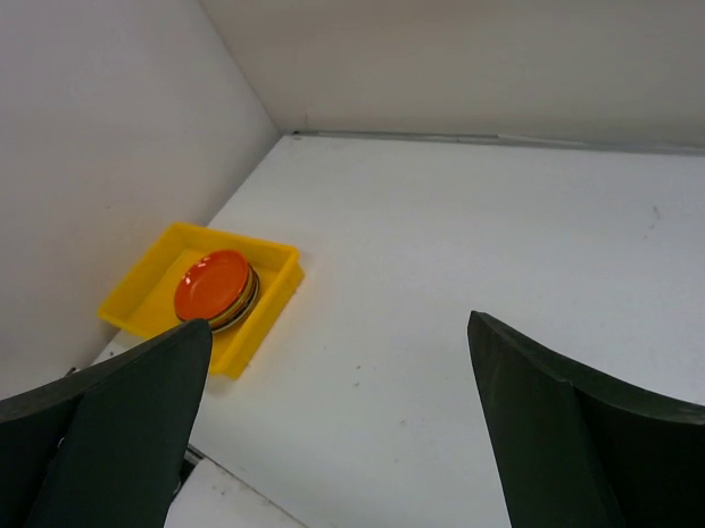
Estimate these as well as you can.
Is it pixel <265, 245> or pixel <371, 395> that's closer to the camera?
pixel <371, 395>

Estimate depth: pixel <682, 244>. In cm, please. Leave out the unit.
58.4

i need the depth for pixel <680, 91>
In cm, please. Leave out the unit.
63.3

